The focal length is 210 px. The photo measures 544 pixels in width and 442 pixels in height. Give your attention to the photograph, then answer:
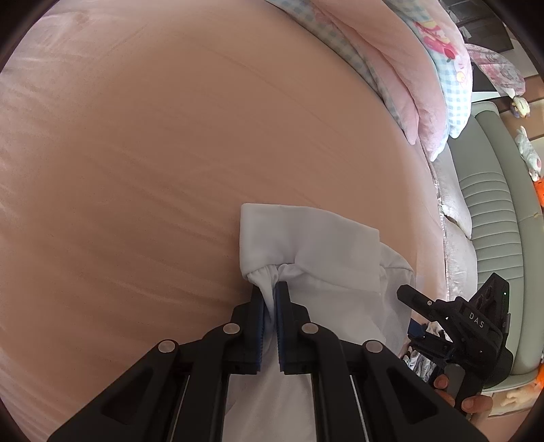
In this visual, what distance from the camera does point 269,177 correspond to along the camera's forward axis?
0.469 ft

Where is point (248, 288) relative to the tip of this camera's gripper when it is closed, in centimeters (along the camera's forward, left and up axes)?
(-1.3, 1.1, 0.2)

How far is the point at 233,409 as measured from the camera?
8.6 cm

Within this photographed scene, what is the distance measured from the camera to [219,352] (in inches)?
2.47

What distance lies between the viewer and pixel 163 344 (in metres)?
0.063

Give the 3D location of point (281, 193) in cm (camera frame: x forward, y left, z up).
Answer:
(14.6, -0.8, 2.7)

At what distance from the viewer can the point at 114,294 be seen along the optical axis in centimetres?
7.7

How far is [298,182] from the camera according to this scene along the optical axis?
158 millimetres

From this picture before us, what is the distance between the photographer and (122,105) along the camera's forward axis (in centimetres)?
9.1

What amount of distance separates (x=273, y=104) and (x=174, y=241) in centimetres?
14.6

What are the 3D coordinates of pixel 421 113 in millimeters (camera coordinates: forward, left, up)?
(350, -376, 293)

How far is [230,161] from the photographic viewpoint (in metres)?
0.128

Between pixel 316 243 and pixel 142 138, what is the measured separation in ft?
0.394

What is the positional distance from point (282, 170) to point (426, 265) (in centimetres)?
35.9

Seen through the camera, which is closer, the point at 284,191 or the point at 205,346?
the point at 205,346

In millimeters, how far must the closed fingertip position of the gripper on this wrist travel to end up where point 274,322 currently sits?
30

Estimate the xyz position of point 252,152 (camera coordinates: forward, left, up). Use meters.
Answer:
(0.139, 0.012, 0.056)

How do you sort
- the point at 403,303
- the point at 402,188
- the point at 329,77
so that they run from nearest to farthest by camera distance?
the point at 403,303 → the point at 329,77 → the point at 402,188

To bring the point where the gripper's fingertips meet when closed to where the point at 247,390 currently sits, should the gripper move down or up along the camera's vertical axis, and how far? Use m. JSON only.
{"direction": "down", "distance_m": 0.052}

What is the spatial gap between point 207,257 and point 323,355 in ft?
0.249

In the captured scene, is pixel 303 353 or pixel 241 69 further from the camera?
pixel 241 69

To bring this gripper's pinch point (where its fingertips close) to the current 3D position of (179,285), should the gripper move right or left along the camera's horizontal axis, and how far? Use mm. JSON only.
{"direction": "left", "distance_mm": 45}

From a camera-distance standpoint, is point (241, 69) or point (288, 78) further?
point (288, 78)

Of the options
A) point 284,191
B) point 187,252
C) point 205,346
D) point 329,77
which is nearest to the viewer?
point 205,346

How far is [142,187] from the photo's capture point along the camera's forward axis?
95mm

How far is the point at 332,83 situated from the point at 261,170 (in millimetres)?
241

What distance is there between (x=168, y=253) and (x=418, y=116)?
595mm
